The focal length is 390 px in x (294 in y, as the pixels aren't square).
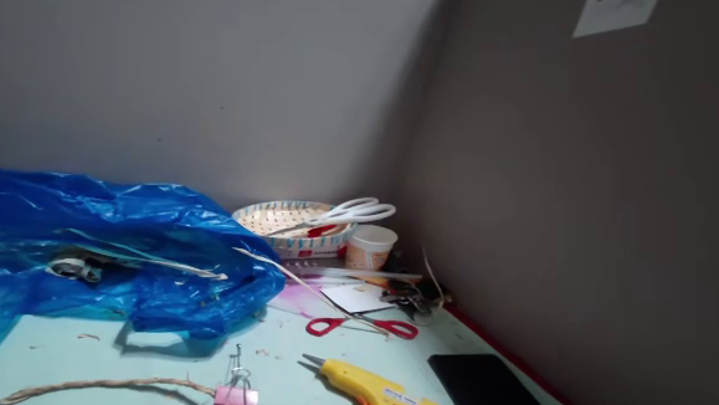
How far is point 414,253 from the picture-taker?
592 millimetres

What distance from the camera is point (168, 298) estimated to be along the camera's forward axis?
35.0cm

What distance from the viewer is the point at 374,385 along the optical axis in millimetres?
320

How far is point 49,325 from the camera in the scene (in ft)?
1.060

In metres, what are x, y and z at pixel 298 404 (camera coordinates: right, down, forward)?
(-0.049, 0.222, 0.298)

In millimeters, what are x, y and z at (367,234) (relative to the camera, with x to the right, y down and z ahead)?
(8, 62, 574)

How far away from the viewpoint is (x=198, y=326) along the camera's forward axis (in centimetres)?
31.5

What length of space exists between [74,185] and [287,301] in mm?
304

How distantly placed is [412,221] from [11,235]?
0.531 m

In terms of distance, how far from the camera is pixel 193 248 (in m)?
0.472

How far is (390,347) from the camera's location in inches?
15.88

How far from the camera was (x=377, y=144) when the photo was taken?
64.9 cm

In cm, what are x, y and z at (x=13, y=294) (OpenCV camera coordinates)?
(-34.4, 12.0, 31.3)

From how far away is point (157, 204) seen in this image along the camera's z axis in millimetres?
396

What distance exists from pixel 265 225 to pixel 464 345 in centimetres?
33.2
